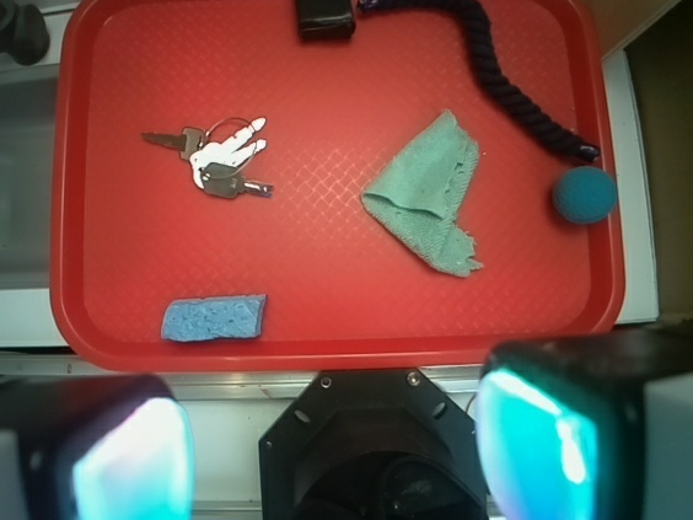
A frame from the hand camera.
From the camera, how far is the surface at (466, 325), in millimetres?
311
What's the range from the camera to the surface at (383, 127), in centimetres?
31.8
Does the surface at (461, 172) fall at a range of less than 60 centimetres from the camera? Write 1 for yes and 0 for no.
1
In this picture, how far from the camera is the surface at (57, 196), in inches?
11.4
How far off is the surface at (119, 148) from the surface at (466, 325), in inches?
12.0
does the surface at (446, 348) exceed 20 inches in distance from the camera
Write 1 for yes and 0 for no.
0
